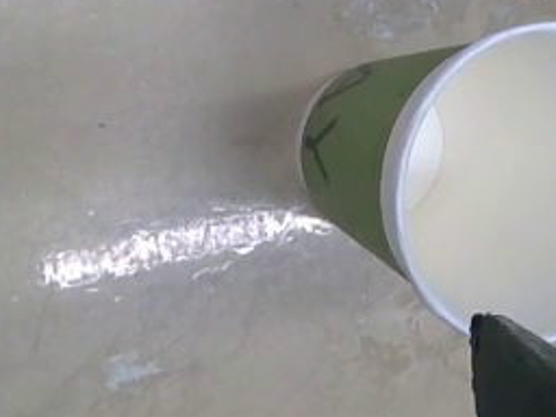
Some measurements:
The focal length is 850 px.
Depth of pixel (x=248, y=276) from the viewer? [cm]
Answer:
About 32.1 cm
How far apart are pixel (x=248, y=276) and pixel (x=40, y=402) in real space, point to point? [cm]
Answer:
About 8.8 cm
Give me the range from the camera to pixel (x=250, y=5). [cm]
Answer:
About 30.3 cm
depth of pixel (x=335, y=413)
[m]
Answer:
About 0.344 m
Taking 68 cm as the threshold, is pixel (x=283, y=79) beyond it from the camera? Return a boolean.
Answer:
False
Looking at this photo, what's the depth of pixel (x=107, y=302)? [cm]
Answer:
About 30.4 cm
